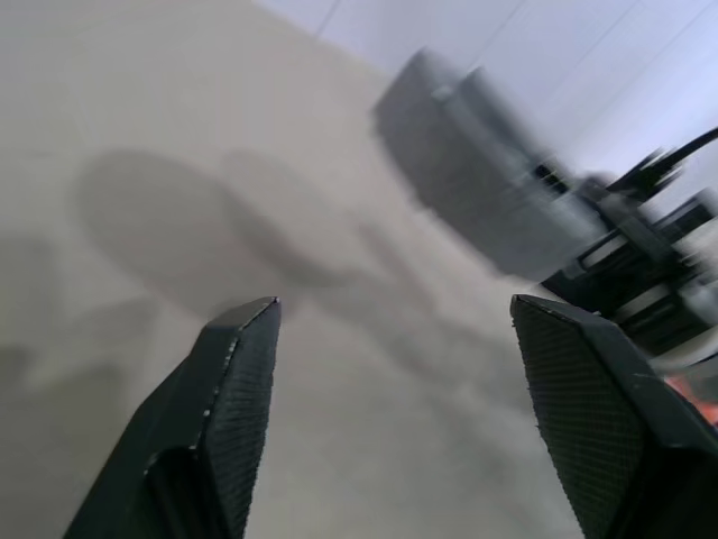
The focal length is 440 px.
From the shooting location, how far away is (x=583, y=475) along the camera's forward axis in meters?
0.07

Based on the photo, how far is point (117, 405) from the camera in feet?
0.41

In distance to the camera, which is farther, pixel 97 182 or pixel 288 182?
pixel 288 182

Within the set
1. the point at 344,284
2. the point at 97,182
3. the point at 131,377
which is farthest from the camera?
the point at 344,284

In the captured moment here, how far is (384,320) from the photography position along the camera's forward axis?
0.24 meters

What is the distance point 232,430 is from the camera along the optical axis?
6.9 centimetres

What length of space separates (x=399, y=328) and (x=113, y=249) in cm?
14.8

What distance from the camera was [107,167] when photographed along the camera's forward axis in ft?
0.62

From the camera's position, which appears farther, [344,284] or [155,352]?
[344,284]

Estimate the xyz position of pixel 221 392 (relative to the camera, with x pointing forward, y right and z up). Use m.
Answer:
(0.065, -0.020, -0.018)

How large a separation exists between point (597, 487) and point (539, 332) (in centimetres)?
3.1

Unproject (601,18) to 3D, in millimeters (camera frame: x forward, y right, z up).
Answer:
(821, 455, 474)

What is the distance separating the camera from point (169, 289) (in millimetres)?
165

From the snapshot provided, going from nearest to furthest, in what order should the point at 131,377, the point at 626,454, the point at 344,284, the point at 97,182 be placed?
the point at 626,454
the point at 131,377
the point at 97,182
the point at 344,284

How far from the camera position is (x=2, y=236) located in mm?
137

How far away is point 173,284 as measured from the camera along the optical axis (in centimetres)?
16.8

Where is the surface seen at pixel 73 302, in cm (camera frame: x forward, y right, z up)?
(13.7, -9.0, -1.0)

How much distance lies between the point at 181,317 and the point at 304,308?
62mm

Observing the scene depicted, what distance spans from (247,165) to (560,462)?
0.23m

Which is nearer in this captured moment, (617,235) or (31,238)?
(31,238)

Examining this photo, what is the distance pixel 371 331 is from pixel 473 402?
0.234 feet

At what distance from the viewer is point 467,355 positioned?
0.904ft

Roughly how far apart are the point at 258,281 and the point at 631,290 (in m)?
0.17
